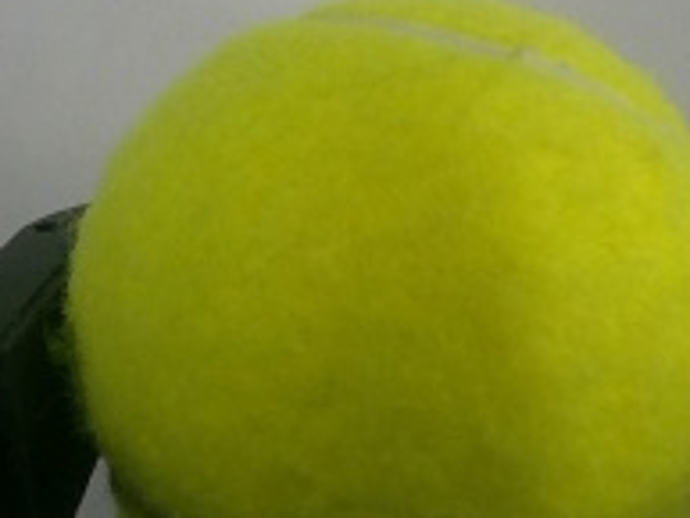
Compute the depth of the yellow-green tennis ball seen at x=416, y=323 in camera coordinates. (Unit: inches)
2.4 in
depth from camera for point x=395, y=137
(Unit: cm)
6.4 cm
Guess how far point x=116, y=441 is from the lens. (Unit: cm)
7.0 cm
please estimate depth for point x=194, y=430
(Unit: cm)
6.5 cm
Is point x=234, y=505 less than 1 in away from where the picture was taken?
nope
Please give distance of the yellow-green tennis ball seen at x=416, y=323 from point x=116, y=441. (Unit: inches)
1.2 in
